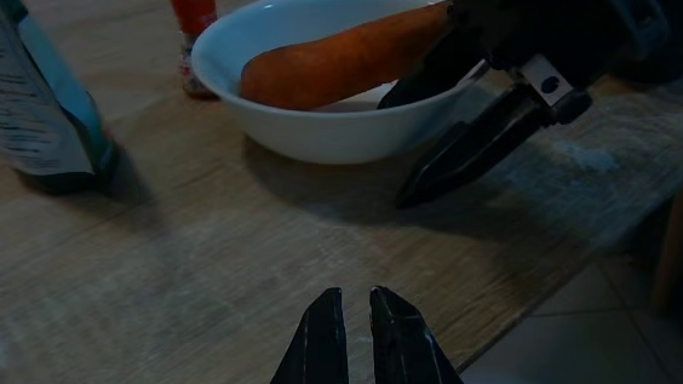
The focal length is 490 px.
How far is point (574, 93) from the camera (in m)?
0.18
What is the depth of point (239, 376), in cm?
18.0
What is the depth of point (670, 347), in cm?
98.7
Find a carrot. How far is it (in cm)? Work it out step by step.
Pixel: (309, 75)
Opposite edges: (339, 32), (357, 93)
Apparent size = √((357 - 339)² + (93 - 32)²) = 64 px
Actual size ≈ 3.1 cm
Depth = focal length × actual size / apparent size = 490 × 3.1 / 64 = 23.7 cm
